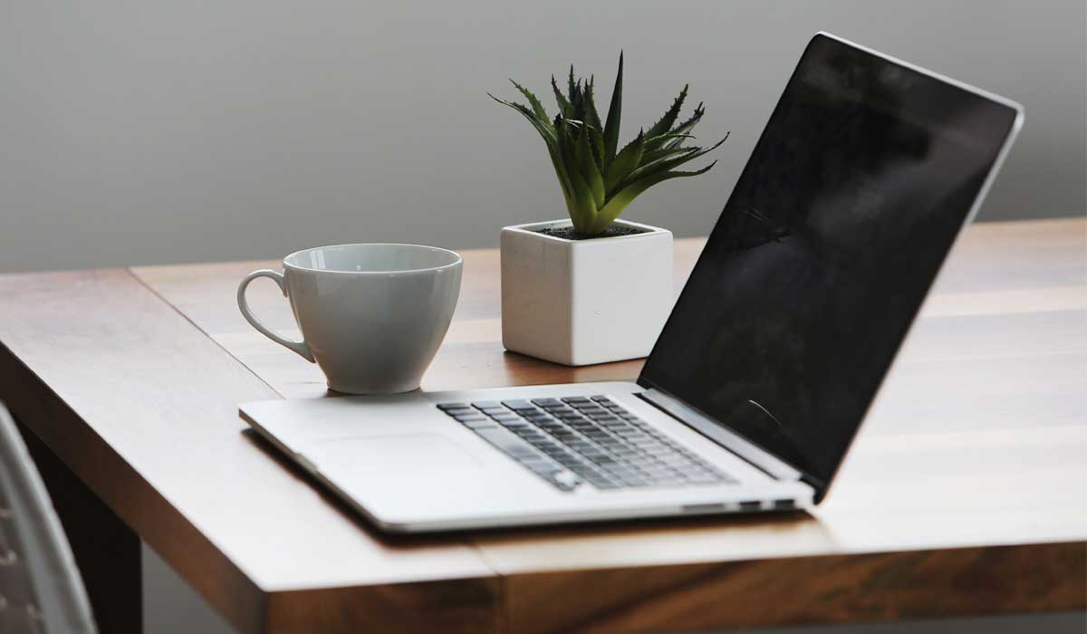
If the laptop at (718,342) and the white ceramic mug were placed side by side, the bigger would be the laptop.
